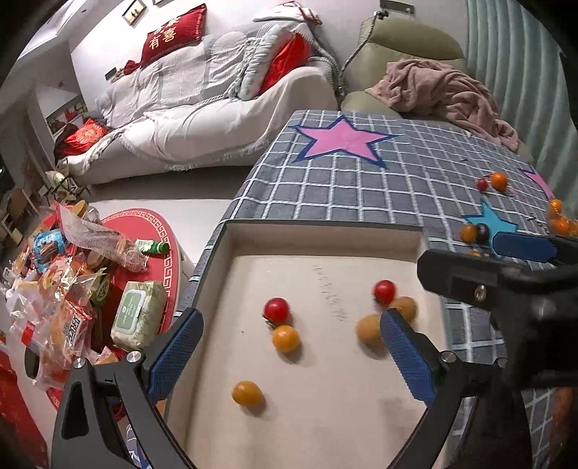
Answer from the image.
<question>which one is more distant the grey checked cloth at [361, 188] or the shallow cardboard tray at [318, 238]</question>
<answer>The grey checked cloth</answer>
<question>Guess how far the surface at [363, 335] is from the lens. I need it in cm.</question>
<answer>Approximately 15.5 cm</answer>
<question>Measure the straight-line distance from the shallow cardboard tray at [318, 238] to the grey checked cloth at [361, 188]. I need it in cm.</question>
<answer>Approximately 12.2 cm</answer>
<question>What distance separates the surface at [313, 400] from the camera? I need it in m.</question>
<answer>Approximately 0.141 m</answer>
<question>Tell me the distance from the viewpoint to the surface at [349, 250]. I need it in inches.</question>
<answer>Approximately 8.8 in</answer>
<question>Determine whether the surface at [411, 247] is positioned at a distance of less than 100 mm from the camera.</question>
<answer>No</answer>
